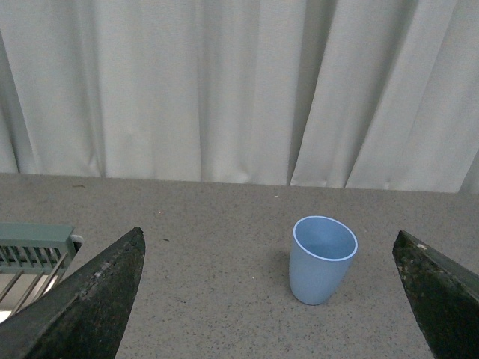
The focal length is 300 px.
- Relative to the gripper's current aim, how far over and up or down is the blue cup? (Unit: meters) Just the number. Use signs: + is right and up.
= (+0.085, -0.176)
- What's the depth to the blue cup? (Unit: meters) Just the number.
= 0.338
